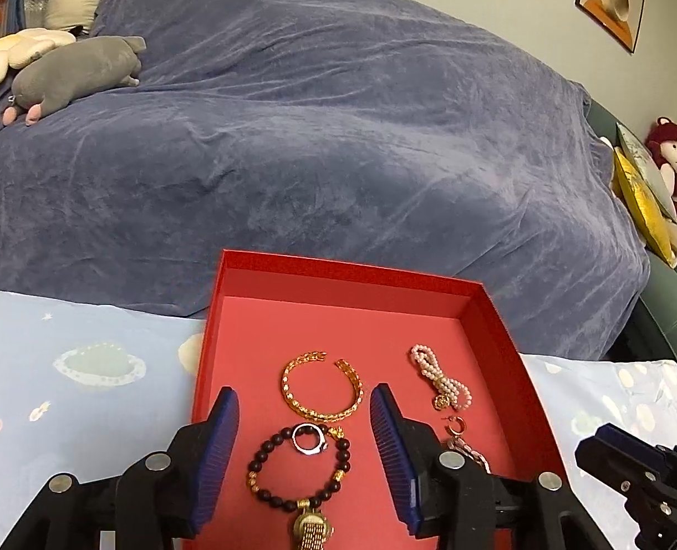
distance from camera to point <554, 452>, in meters?
0.186 m
Let me know the depth of point <112, 256>. Give it in meters.
0.659 m
Ranking point <241, 79> and point <416, 433> by distance from the camera, which comes out farther?
Point <241, 79>
What is the depth value of point <131, 80>, in meters?
0.808 m
For this photo, is point <345, 132> or point <145, 64> closer to the camera?
Point <345, 132>
